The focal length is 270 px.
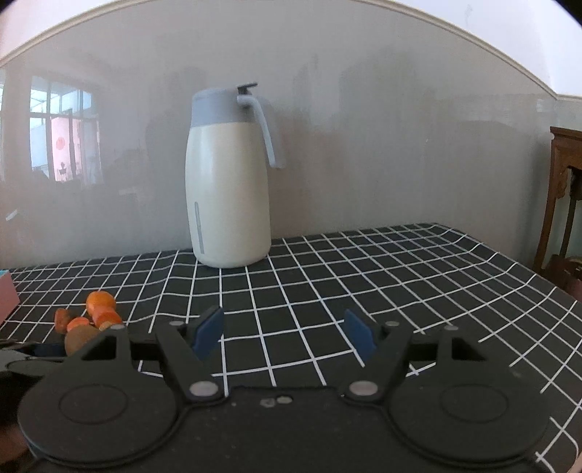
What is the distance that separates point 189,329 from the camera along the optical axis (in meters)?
0.094

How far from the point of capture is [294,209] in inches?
19.84

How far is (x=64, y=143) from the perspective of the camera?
36.7 centimetres

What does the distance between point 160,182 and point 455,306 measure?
49.1 centimetres

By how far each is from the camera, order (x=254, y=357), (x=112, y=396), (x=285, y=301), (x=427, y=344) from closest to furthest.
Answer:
(x=112, y=396), (x=427, y=344), (x=254, y=357), (x=285, y=301)

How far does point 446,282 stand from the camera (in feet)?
1.049

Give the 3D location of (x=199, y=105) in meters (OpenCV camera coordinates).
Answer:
(-0.119, -0.196, 0.324)

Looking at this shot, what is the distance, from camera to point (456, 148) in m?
0.533

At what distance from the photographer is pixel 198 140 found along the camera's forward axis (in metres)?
0.338

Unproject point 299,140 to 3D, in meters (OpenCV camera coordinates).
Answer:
(0.025, -0.194, 0.466)

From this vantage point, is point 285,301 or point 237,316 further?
point 285,301

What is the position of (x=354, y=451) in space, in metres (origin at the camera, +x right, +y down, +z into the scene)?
(0.012, 0.037, 0.038)

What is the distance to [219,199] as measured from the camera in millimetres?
352

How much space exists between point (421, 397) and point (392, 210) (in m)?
0.548

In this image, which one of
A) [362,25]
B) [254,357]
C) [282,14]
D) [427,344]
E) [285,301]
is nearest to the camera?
[427,344]

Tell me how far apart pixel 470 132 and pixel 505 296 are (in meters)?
0.480

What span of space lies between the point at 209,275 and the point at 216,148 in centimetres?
17.4

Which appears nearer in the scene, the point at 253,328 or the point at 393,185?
the point at 253,328

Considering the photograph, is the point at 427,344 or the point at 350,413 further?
the point at 427,344

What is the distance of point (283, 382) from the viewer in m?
0.195

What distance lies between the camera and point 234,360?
22.0 centimetres

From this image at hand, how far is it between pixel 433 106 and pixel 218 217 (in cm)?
52.6

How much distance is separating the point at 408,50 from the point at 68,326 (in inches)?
29.90
